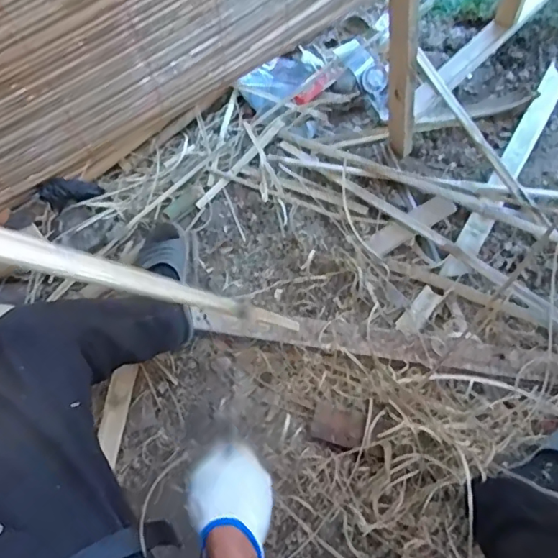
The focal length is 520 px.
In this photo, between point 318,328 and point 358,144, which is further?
point 358,144

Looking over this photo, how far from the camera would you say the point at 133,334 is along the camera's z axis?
29.40 inches

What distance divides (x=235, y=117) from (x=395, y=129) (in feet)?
1.241

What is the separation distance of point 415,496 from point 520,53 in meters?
1.098

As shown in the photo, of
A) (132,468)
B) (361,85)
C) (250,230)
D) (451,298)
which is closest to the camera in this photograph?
(132,468)

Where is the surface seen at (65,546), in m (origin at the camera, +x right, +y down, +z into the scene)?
(-0.186, 0.233, 0.456)

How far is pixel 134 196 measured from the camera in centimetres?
113.4

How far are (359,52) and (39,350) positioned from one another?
113.3cm

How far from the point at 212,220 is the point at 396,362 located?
1.638ft

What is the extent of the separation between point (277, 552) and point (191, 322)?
1.393ft

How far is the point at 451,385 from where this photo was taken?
89.5 centimetres

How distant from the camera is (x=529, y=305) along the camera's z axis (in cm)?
98.9

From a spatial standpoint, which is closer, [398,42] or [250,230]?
[398,42]

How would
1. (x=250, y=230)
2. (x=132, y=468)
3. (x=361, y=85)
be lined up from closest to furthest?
1. (x=132, y=468)
2. (x=250, y=230)
3. (x=361, y=85)

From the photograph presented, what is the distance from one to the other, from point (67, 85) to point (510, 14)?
38.61 inches

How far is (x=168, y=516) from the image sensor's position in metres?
0.849

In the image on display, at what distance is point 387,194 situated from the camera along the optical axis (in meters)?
1.145

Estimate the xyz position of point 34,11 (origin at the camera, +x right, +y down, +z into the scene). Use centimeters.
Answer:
(-37.1, -40.5, 79.4)

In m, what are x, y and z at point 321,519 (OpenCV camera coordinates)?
(0.068, 0.384, 0.837)

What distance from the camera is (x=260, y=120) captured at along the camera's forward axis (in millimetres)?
1252

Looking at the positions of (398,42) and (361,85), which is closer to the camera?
(398,42)

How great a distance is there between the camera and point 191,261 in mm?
1065

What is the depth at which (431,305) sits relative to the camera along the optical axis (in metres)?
1.007
